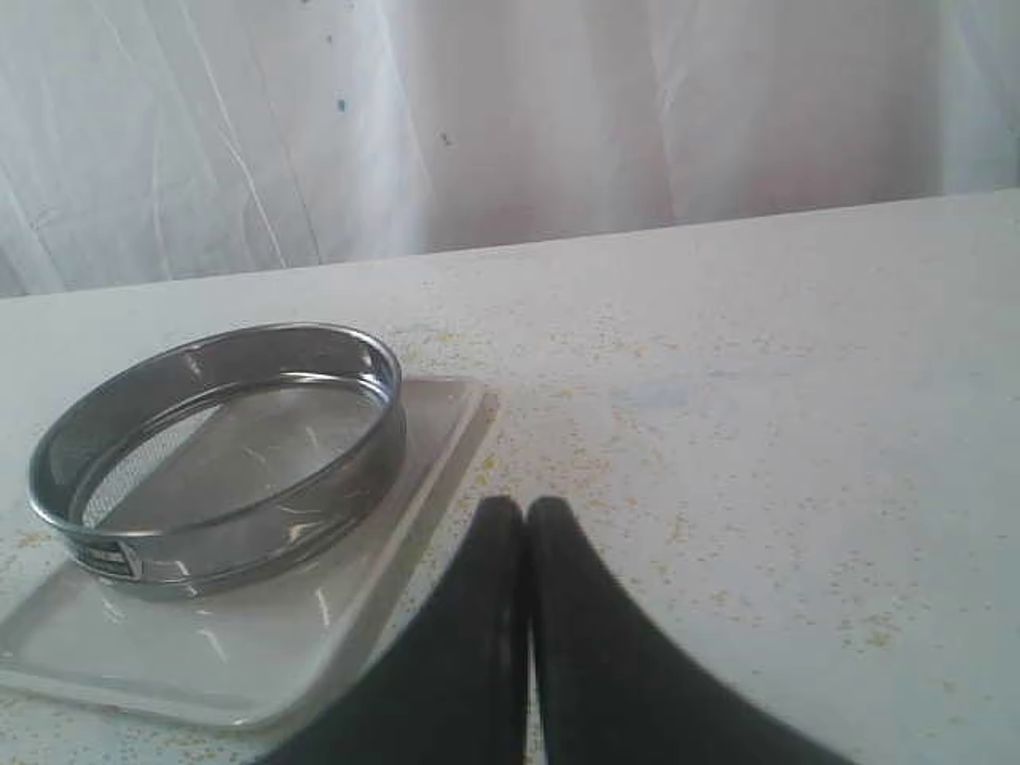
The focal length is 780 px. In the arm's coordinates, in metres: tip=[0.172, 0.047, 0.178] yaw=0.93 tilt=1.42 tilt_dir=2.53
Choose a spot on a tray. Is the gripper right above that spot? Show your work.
Tray: pixel (241, 646)
Going straight down, the gripper lands: below the image
Offset right in the image ~ -0.153 m
Offset up in the image ~ 0.162 m
Image right, in the arm's axes = (cos(yaw), sin(yaw)) = (cos(0.93), sin(0.93)) = (0.598, 0.802)
Image up, in the arm's axes = (-sin(yaw), cos(yaw)) = (-0.802, 0.598)
Move = offset right * image right + offset up * image up = -0.153 * (0.598, 0.802) + 0.162 * (-0.802, 0.598) = (-0.221, -0.026) m
Goal = tip + move = (0.172, 0.047) + (-0.221, -0.026) = (-0.049, 0.021) m
Distance to move = sqrt((-0.221)**2 + (-0.026)**2) = 0.223 m
Lined up (within 0.02 m)? 0.223 >= 0.02, so no
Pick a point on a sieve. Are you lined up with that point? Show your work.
Sieve: pixel (217, 451)
Going straight down, the gripper lands: below the image
Offset right in the image ~ -0.216 m
Offset up in the image ~ 0.322 m
Image right, in the arm's axes = (cos(yaw), sin(yaw)) = (cos(0.93), sin(0.93)) = (0.598, 0.802)
Image up, in the arm's axes = (-sin(yaw), cos(yaw)) = (-0.802, 0.598)
Move = offset right * image right + offset up * image up = -0.216 * (0.598, 0.802) + 0.322 * (-0.802, 0.598) = (-0.387, 0.019) m
Goal = tip + move = (0.172, 0.047) + (-0.387, 0.019) = (-0.215, 0.066) m
Distance to move = sqrt((-0.387)**2 + 0.019**2) = 0.387 m
Lined up (within 0.02 m)? 0.387 >= 0.02, so no
